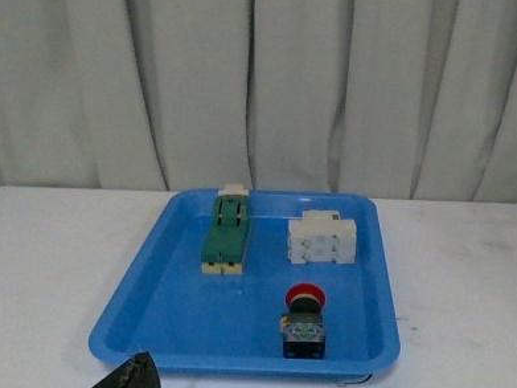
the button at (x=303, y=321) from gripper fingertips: 0.364 m
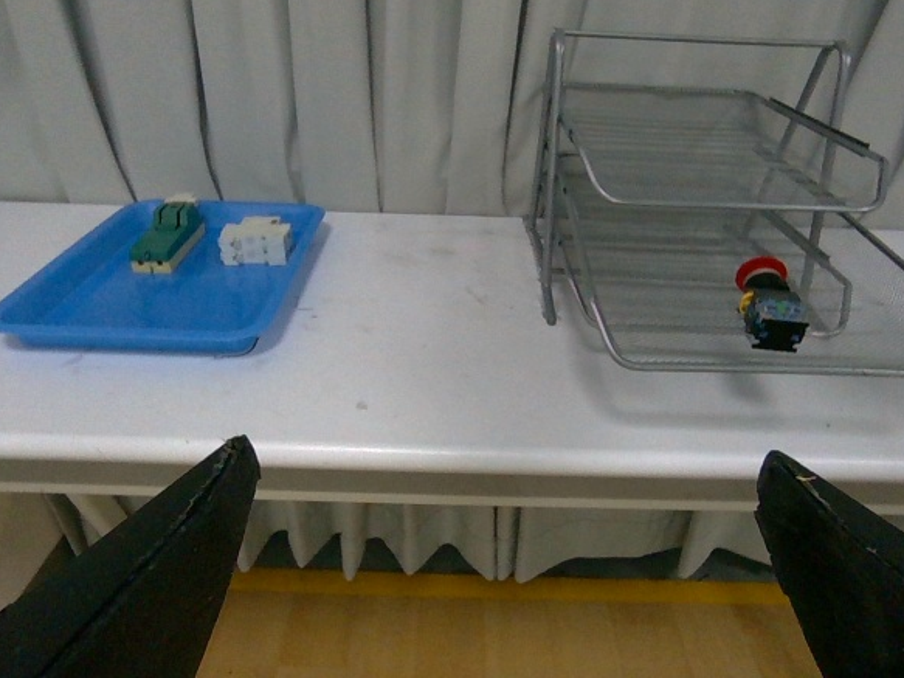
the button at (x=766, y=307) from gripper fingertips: 0.405 m
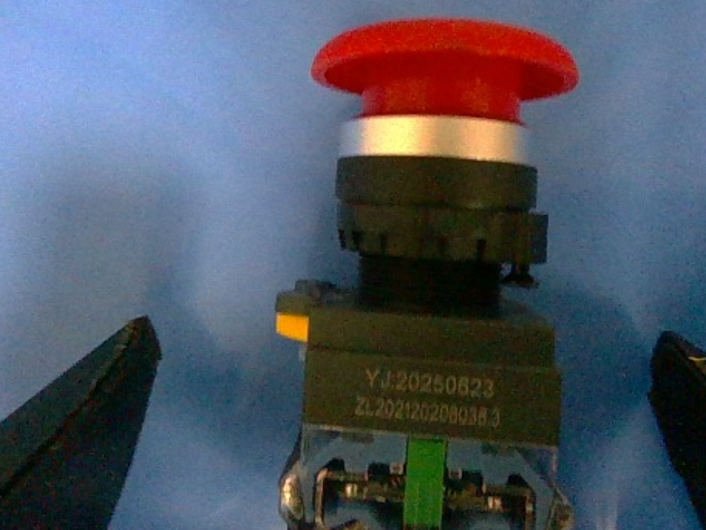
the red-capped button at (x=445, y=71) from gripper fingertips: 0.044 m
